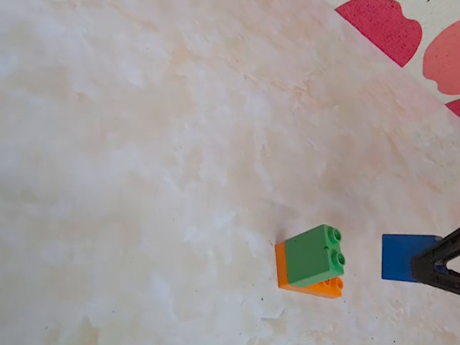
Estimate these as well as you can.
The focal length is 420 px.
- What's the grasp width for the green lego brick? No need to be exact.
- 0.04 m.
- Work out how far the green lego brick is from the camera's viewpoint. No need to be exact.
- 0.30 m.
